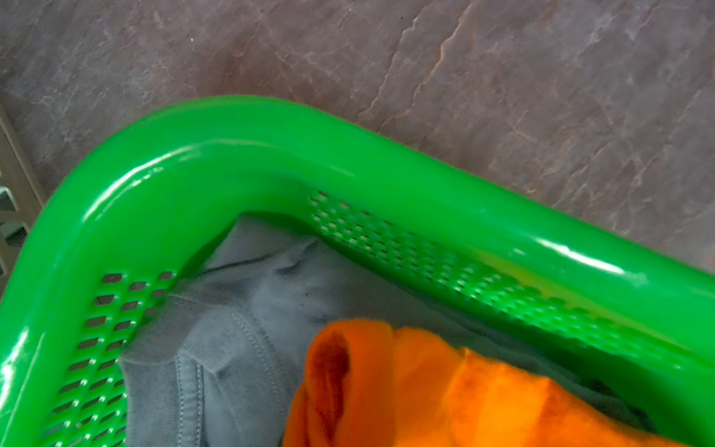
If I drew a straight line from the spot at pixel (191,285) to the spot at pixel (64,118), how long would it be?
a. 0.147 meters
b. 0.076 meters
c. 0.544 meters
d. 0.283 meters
a.
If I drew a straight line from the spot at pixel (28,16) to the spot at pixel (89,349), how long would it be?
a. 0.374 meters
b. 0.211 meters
b.
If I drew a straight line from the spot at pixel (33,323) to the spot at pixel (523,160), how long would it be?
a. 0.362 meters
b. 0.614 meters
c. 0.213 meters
c.
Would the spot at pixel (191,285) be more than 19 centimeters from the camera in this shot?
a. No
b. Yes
a.
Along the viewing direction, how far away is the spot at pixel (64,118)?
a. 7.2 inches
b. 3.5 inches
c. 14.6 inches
a.
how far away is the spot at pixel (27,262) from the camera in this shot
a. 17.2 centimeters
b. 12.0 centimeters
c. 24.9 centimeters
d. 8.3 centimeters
d.
